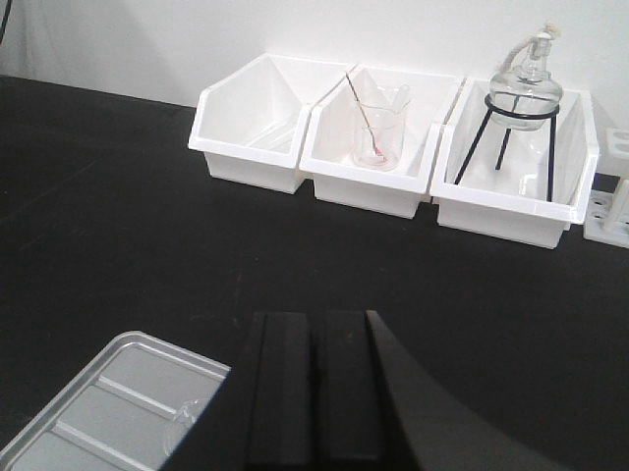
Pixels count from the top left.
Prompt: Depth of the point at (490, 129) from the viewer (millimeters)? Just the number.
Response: 622

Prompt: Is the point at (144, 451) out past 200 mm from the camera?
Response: Yep.

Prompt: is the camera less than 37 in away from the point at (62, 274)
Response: Yep.

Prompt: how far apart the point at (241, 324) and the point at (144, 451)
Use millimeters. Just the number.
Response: 135

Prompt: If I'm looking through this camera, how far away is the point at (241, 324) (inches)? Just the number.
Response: 17.9

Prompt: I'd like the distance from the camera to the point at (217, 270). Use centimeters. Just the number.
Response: 51.6

